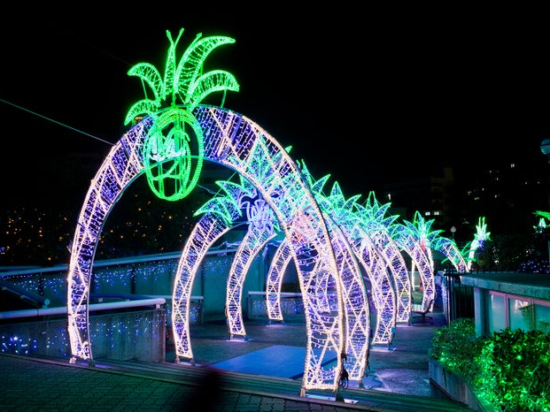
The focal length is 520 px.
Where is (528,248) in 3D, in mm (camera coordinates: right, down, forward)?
(7766, 1317, 16150)

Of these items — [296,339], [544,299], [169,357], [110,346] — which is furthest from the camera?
[296,339]

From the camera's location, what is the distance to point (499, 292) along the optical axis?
874 cm

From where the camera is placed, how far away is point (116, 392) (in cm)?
649

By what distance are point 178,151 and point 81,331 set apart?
3.82 metres

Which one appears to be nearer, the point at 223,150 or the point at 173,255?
the point at 223,150

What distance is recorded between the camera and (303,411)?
5820 mm

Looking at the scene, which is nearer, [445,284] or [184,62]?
[184,62]

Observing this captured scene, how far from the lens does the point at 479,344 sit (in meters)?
7.82

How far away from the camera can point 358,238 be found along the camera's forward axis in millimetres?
19176

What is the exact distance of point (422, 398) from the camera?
7.68 meters

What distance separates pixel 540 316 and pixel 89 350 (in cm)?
723

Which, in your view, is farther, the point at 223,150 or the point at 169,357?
the point at 169,357

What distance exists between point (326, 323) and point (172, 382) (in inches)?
99.4

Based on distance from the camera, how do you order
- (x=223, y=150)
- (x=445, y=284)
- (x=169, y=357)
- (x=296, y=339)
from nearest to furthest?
(x=223, y=150)
(x=169, y=357)
(x=296, y=339)
(x=445, y=284)

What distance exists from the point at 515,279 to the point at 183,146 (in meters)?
5.68

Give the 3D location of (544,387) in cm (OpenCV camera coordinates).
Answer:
(260, 176, 510)

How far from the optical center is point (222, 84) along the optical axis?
27.8ft

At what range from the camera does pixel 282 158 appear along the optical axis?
792 cm

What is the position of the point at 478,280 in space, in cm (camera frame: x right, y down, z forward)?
(341, 125, 881)

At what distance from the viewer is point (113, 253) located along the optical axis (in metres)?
22.0

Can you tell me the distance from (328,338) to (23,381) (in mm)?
4251

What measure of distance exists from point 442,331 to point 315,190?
18.3ft
